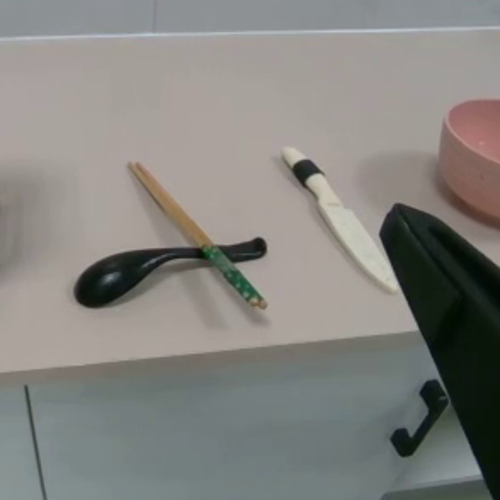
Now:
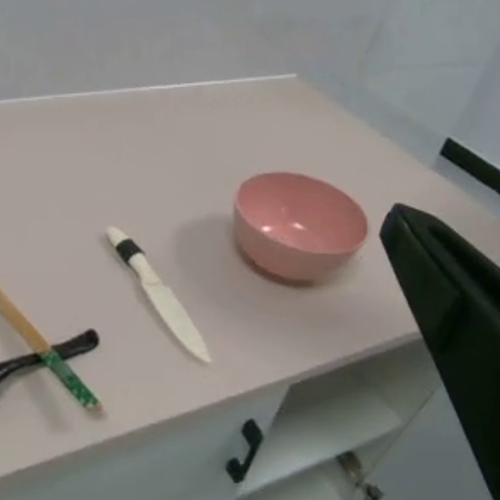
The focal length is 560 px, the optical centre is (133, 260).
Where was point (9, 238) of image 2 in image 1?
[178, 149]
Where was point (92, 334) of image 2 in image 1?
[260, 242]
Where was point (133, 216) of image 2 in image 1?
[314, 143]
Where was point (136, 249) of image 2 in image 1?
[316, 169]
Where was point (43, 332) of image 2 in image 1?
[206, 231]
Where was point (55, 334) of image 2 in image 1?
[219, 237]
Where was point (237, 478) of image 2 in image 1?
[403, 453]
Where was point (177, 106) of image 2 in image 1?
[373, 48]
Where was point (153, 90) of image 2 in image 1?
[346, 34]
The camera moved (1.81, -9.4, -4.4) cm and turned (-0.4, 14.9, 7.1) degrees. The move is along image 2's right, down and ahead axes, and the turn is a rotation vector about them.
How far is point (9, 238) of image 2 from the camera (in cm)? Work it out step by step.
In image 1: (178, 149)
Lens distortion: small
Corrected for the turn = (178, 149) rotated by (0.4, -14.9, -7.1) degrees = (17, 147)
Disparity in y = 147 - 238 = -91 px
Pixels from centre = 147 - 260 = -113 px
Depth = (focal length * move down - pixels from centre * move ahead) / disparity = (560 * (-9.4) - (-113) * (-4.4)) / (-91) = (-5264 - 497.2) / (-91) = -5761.2 / (-91) = 63.3 cm
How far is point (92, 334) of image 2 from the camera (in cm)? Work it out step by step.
In image 1: (260, 242)
Lens distortion: small
Corrected for the turn = (260, 242) rotated by (0.4, -14.9, -7.1) degrees = (109, 232)
Disparity in y = 232 - 334 = -102 px
Pixels from centre = 232 - 260 = -28 px
Depth = (focal length * move down - pixels from centre * move ahead) / disparity = (560 * (-9.4) - (-28) * (-4.4)) / (-102) = (-5264 - 123.2) / (-102) = -5387.2 / (-102) = 52.8 cm
